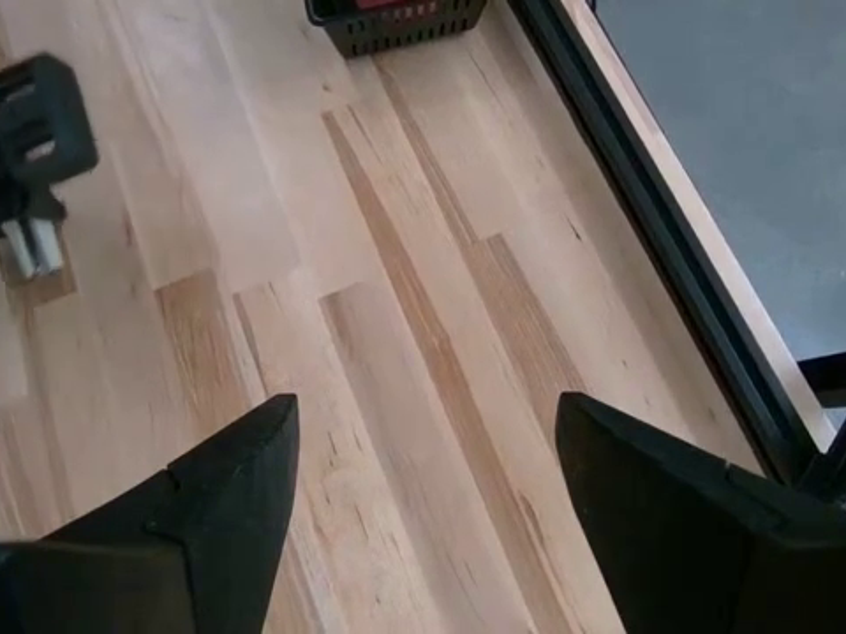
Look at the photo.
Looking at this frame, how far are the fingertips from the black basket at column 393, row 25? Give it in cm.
29.8

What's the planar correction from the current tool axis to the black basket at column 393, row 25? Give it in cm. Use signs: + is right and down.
(-0.3, -10.0)

